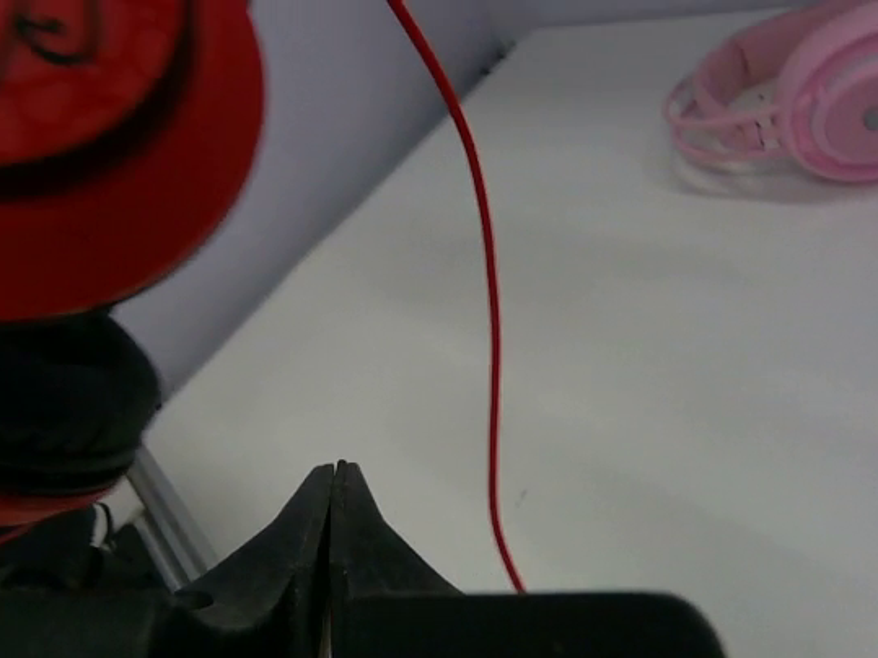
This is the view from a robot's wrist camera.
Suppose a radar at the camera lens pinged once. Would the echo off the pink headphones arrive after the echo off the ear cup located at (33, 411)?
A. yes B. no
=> A. yes
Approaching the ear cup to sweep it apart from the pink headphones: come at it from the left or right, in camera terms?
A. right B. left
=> A. right
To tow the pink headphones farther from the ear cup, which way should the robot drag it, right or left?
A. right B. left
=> A. right
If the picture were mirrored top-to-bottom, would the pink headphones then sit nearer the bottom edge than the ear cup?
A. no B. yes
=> B. yes
